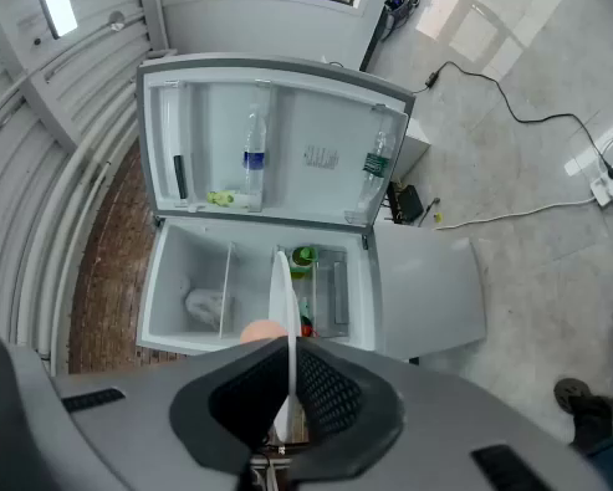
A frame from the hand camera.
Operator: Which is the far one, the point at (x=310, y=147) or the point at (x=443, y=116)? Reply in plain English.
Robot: Between the point at (x=310, y=147) and the point at (x=443, y=116), the object deeper in the scene is the point at (x=443, y=116).
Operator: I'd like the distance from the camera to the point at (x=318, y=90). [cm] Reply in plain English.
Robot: The point at (x=318, y=90) lies at roughly 40.4 centimetres from the camera.
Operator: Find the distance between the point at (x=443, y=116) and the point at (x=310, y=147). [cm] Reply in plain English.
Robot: Measured point to point, the point at (x=443, y=116) and the point at (x=310, y=147) are 129.0 centimetres apart.
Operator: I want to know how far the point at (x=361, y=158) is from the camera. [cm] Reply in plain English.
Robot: The distance between the camera and the point at (x=361, y=158) comes out to 54.0 centimetres.
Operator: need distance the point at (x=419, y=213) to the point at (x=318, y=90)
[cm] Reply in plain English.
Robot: The Euclidean distance from the point at (x=419, y=213) to the point at (x=318, y=90) measures 119.4 centimetres.
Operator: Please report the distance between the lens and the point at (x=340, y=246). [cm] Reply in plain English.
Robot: The z-distance from the camera to the point at (x=340, y=246) is 84.5 centimetres.
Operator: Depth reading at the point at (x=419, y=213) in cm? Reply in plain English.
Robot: The image puts the point at (x=419, y=213) at a depth of 127.3 centimetres.
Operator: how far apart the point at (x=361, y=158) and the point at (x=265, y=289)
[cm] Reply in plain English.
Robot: Between the point at (x=361, y=158) and the point at (x=265, y=289), the distance is 80.2 centimetres.
